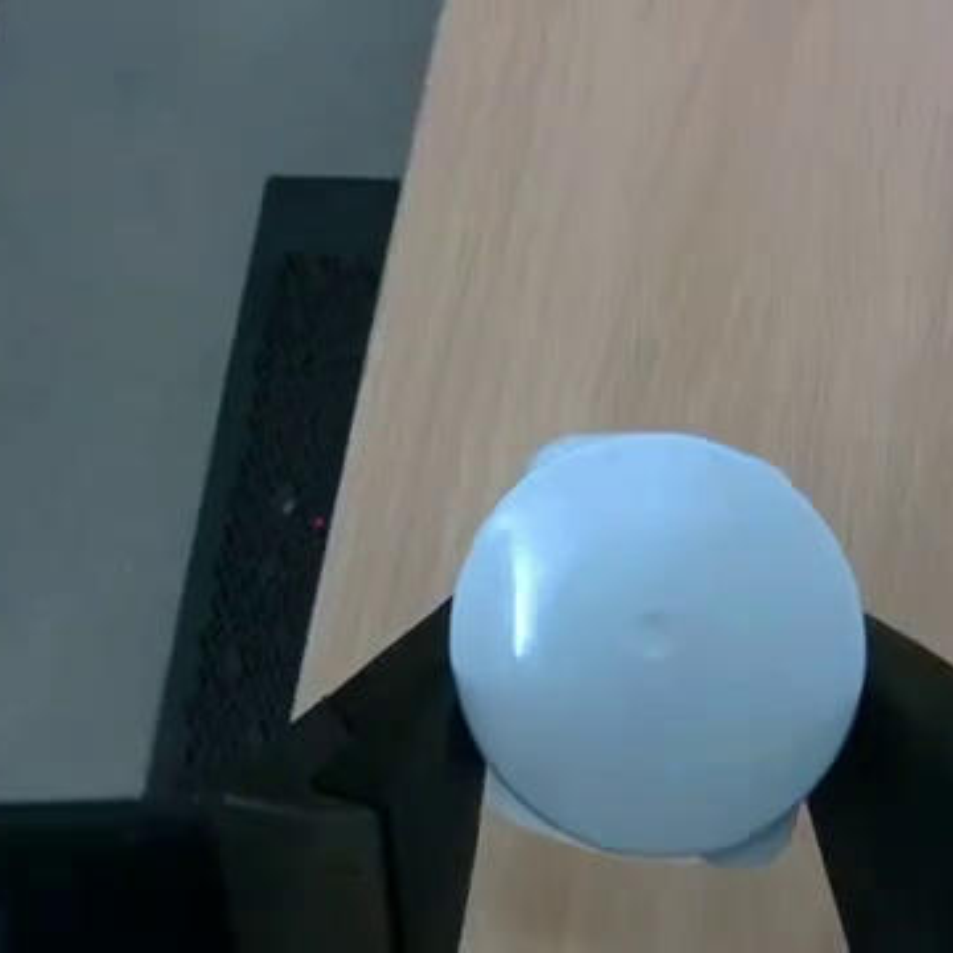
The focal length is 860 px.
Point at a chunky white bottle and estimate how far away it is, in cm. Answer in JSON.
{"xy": [657, 636], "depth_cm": 7.6}
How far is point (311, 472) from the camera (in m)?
0.91
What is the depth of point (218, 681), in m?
0.90
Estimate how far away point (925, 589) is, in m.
0.16
